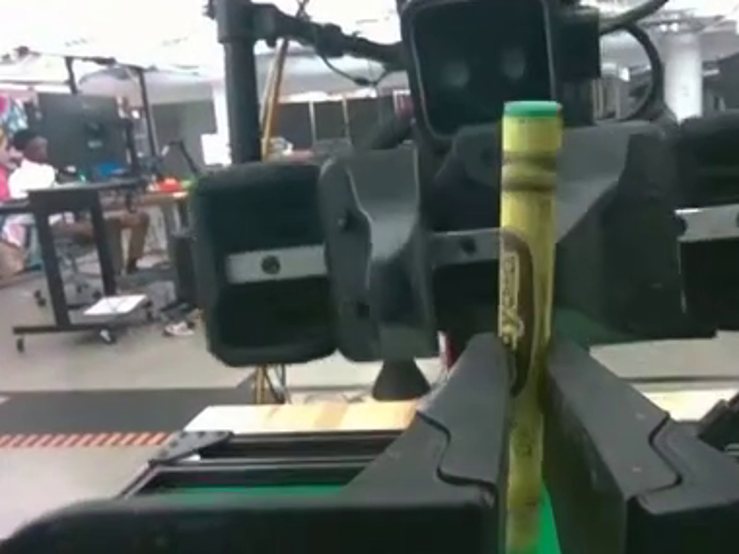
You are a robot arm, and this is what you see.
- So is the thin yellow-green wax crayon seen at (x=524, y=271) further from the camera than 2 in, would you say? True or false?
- True.
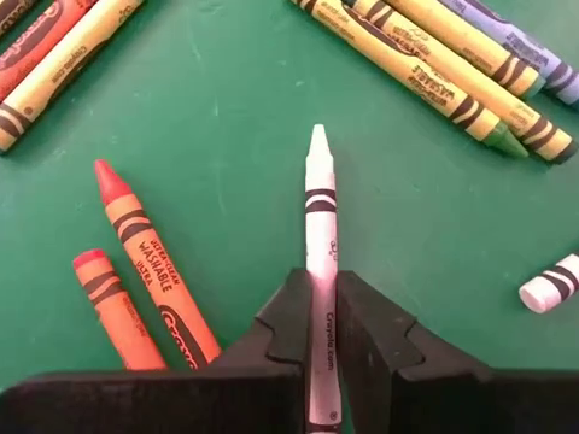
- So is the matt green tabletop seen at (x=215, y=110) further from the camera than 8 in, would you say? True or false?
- False.
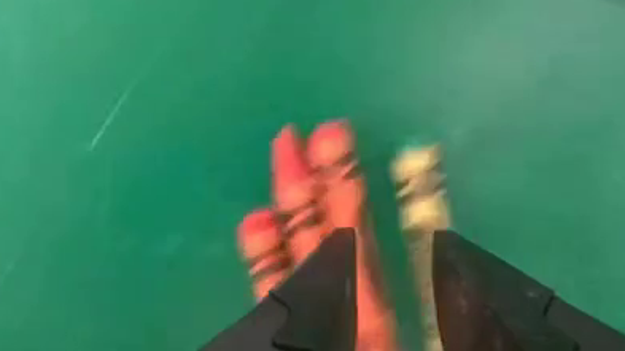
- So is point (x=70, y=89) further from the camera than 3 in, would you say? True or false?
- True.
